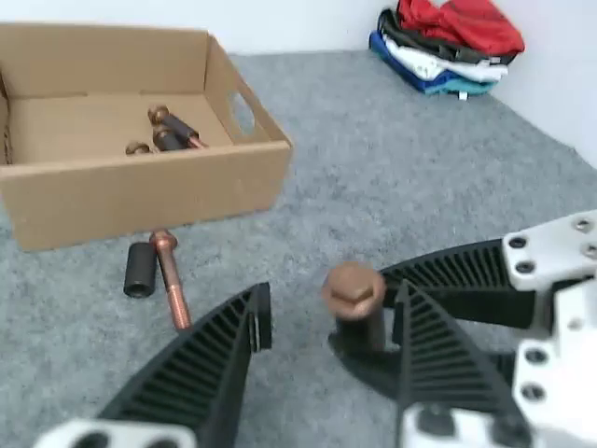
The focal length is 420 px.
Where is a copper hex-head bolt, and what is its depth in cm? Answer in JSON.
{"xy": [353, 291], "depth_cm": 13.3}
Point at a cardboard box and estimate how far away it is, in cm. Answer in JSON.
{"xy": [81, 84], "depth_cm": 39.3}
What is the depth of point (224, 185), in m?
0.313
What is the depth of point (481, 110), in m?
0.630
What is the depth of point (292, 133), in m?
0.454
